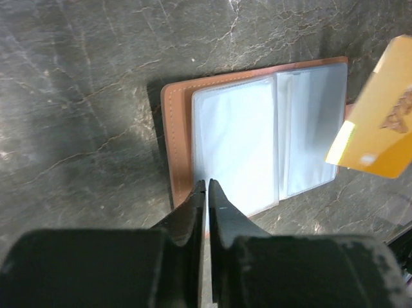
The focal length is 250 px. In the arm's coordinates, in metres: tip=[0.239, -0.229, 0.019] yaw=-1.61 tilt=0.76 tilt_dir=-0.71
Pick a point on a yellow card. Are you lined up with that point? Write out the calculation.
Yellow card: pixel (379, 137)
Going straight down, the gripper lands at: (196, 181)
Offset right in the image ≈ 0.109 m
Offset up in the image ≈ 0.025 m
Image right, in the arm's axes = (cos(yaw), sin(yaw)) = (cos(-1.61), sin(-1.61)) = (-0.039, -0.999)
Image up, in the arm's axes = (-sin(yaw), cos(yaw)) = (0.999, -0.039)
Move = offset right × image right + offset up × image up = 0.109 × (-0.039, -0.999) + 0.025 × (0.999, -0.039) = (0.021, -0.110) m
Goal = tip + move = (0.239, -0.229) + (0.021, -0.110) = (0.260, -0.339) m
Distance to move = √(0.021² + (-0.110)²) = 0.112 m
Lined up (within 0.02 m)? 0.112 ≥ 0.02, so no
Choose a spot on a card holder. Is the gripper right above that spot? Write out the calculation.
Card holder: pixel (250, 137)
Going straight down, the gripper lands at: (196, 181)
Offset right in the image ≈ 0.033 m
Offset up in the image ≈ 0.026 m
Image right, in the arm's axes = (cos(yaw), sin(yaw)) = (cos(-1.61), sin(-1.61)) = (-0.039, -0.999)
Image up, in the arm's axes = (-sin(yaw), cos(yaw)) = (0.999, -0.039)
Move = offset right × image right + offset up × image up = 0.033 × (-0.039, -0.999) + 0.026 × (0.999, -0.039) = (0.025, -0.034) m
Goal = tip + move = (0.239, -0.229) + (0.025, -0.034) = (0.264, -0.263) m
Distance to move = √(0.025² + (-0.034)²) = 0.042 m
Lined up (within 0.02 m)? 0.042 ≥ 0.02, so no
